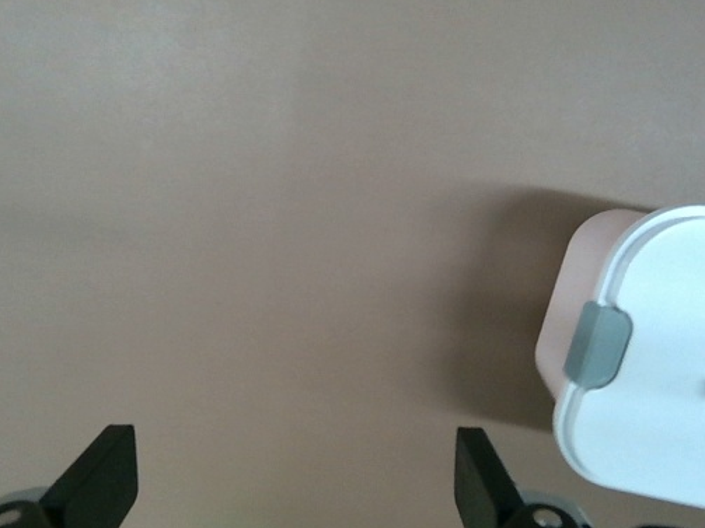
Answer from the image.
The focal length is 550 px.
**Question:** Farther one, the point at column 84, row 475 or the point at column 34, row 97?
A. the point at column 84, row 475
B. the point at column 34, row 97
**Answer:** B

**Question:** Which one's further back, the point at column 635, row 446 or the point at column 531, row 227?
A. the point at column 635, row 446
B. the point at column 531, row 227
**Answer:** B

**Question:** I'd like the distance from the camera to the point at column 481, row 408.
A. 96.2 cm
B. 59.7 cm
**Answer:** B

**Question:** Work out how far the point at column 344, row 423 is from the camera's viewpoint.
A. 92.8 cm
B. 222.0 cm
C. 143.5 cm
D. 60.0 cm
**Answer:** D

**Question:** Depth to the point at column 297, row 483, please.
A. 87.7 cm
B. 61.8 cm
**Answer:** B

